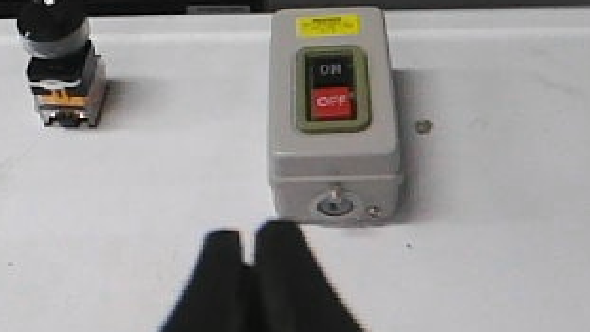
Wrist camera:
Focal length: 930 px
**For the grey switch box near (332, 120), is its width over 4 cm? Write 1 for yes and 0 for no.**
1

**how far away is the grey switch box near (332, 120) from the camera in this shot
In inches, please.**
roughly 16.1 in

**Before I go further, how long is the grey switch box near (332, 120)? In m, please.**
roughly 0.107 m

